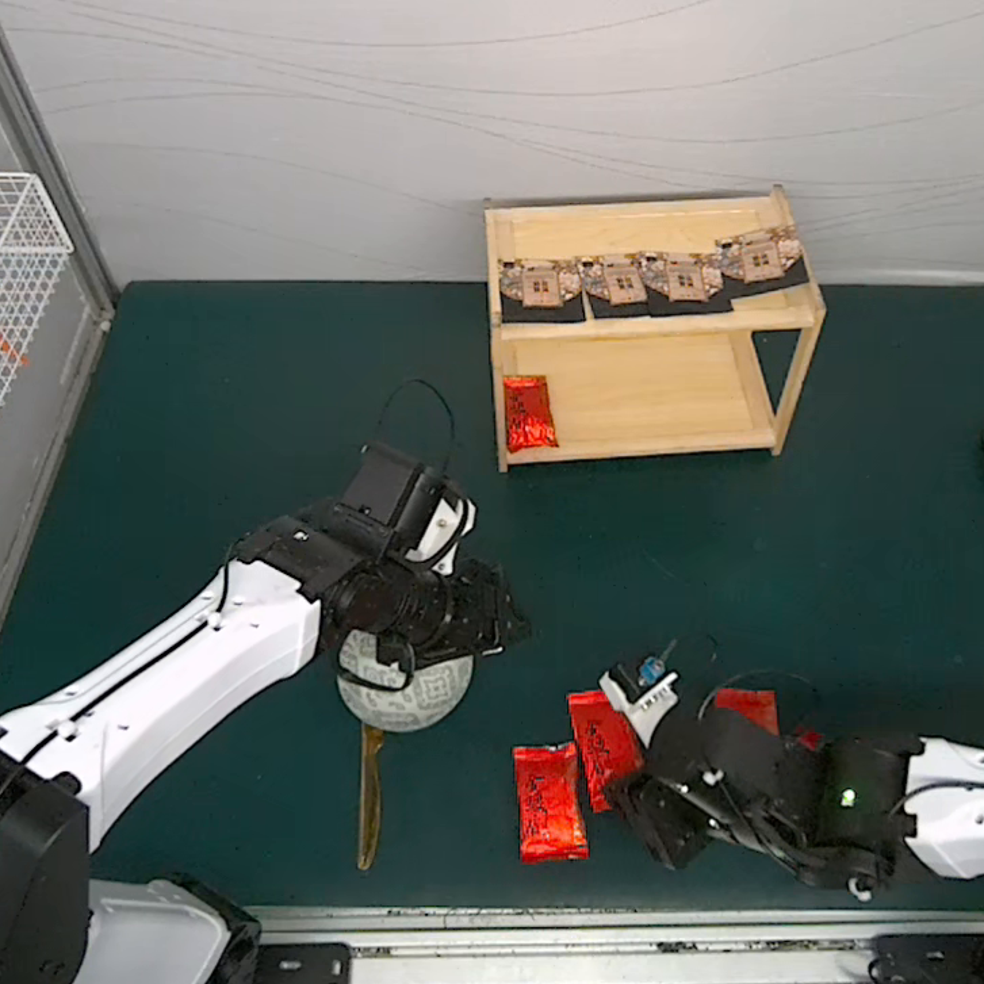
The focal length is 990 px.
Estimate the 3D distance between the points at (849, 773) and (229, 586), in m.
0.386
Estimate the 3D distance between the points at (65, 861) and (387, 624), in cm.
30.0
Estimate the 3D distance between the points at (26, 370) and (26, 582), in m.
0.334
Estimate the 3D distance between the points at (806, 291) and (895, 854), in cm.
51.4
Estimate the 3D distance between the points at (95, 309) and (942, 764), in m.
1.090
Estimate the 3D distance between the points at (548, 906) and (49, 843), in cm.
50.5
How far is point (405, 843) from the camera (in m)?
0.817
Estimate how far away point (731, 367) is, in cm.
114.7
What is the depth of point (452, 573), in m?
0.762
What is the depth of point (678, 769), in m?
0.618
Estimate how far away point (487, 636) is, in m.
0.734
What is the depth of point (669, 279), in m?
0.947
